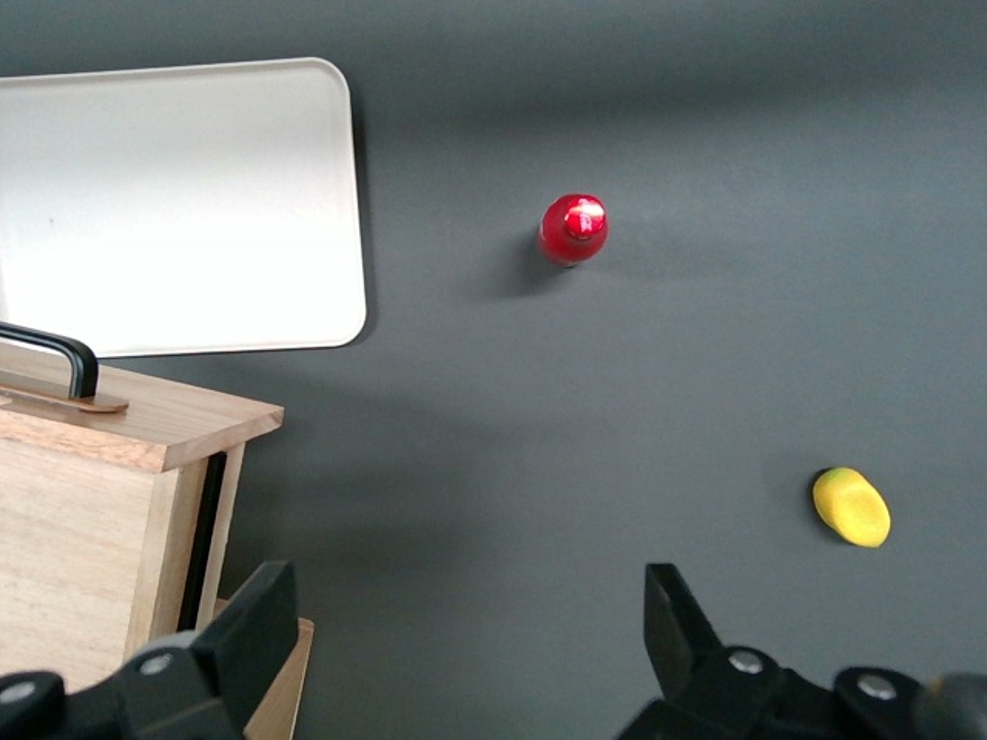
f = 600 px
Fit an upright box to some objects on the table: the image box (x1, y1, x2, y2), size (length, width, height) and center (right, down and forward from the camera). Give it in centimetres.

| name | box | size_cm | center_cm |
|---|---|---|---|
| red bottle | [540, 194, 608, 267] | [4.5, 4.3, 17.0] | [6.0, -11.0, 48.9] |
| yellow lemon | [813, 467, 891, 547] | [7.4, 5.3, 4.1] | [34.7, 13.4, 57.6] |

